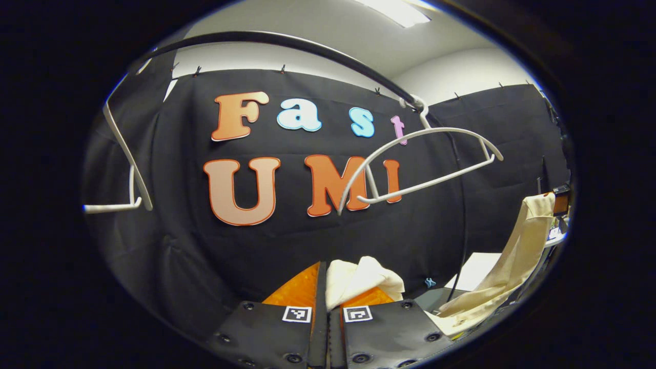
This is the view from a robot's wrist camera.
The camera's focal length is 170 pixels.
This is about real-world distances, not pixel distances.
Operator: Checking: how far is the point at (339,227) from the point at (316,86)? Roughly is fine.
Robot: 91 cm.
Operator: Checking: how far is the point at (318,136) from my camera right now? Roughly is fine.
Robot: 75 cm.
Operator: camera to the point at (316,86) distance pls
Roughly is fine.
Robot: 82 cm.
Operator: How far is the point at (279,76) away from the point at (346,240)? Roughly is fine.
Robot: 110 cm.
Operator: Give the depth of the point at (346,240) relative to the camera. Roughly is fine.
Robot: 74 cm.
